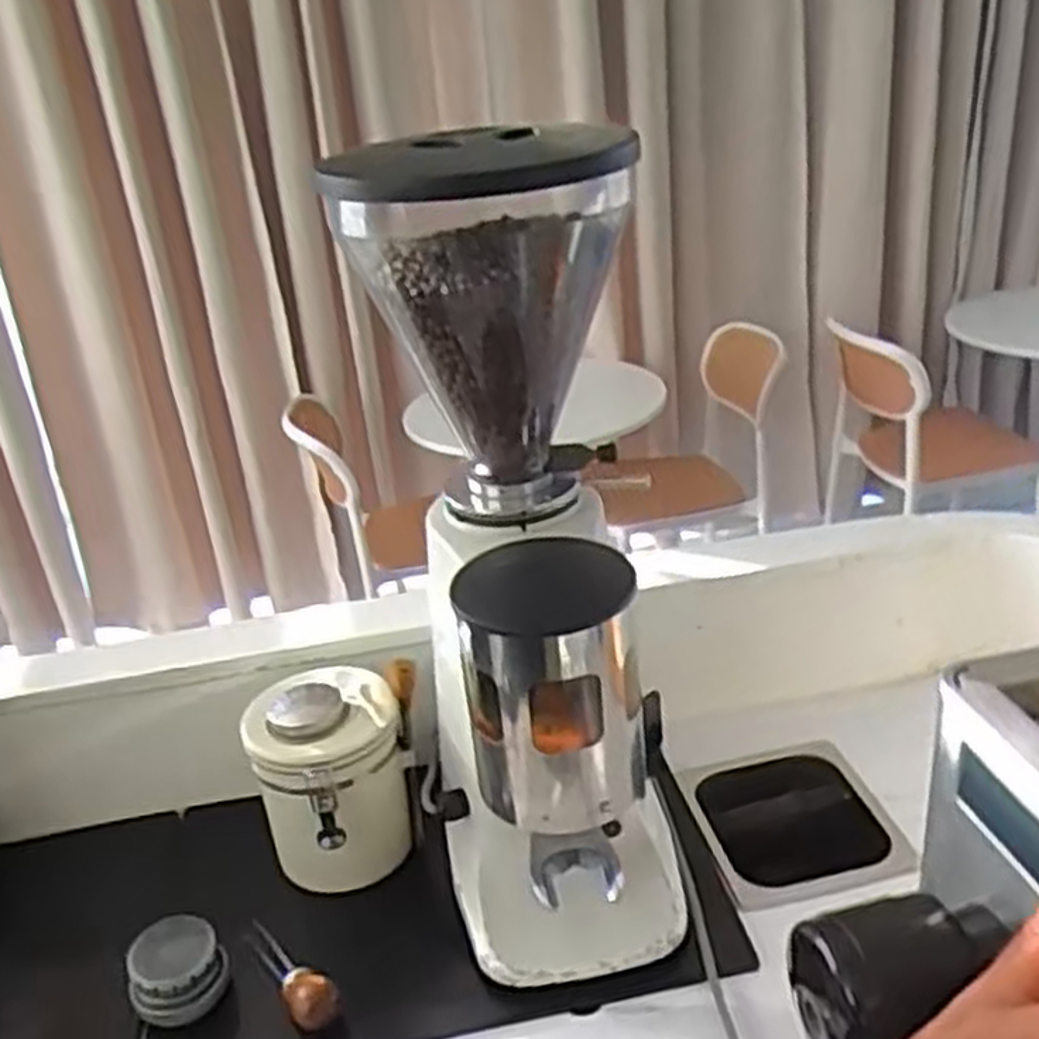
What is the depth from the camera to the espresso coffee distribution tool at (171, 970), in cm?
78.3
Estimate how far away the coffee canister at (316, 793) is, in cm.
87.6
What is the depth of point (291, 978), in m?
0.772
